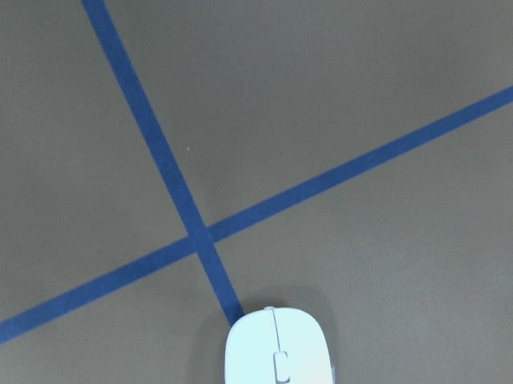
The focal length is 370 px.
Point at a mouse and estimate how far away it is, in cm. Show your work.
Location: (268, 331)
Edges: (226, 345), (326, 345)
Span in the image = 326 - 226 = 100 px
Physical span ~ 5.3 cm
Distance = focal length * physical span / span in the image = 370 * 5.3 / 100 = 19.6 cm
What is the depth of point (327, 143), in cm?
21.4
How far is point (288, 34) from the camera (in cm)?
20.6
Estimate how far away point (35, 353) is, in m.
0.189
